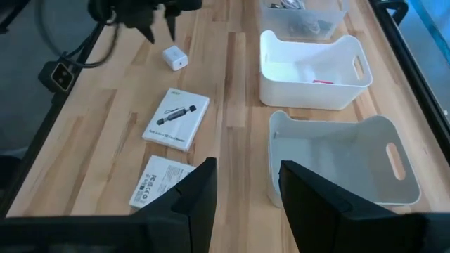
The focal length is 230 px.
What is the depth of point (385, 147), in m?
0.354
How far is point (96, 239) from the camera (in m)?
0.035
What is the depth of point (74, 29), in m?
1.863
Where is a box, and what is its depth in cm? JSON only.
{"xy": [171, 130], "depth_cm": 40.2}
